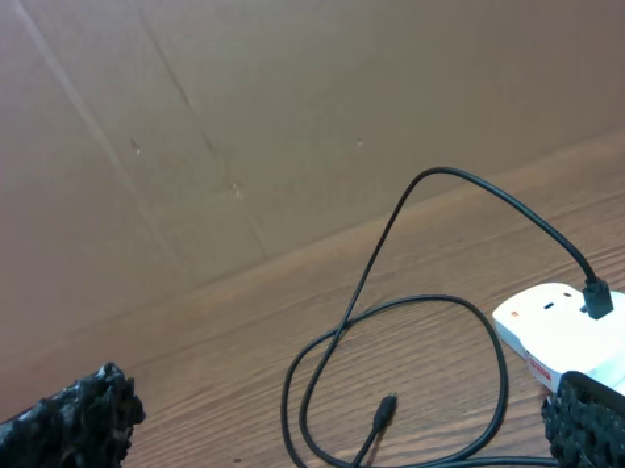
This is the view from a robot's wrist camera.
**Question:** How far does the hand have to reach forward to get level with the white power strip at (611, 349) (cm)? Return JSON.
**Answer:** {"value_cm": 11.4}

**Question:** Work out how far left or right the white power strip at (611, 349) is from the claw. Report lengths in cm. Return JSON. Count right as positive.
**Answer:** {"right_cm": 14.2}

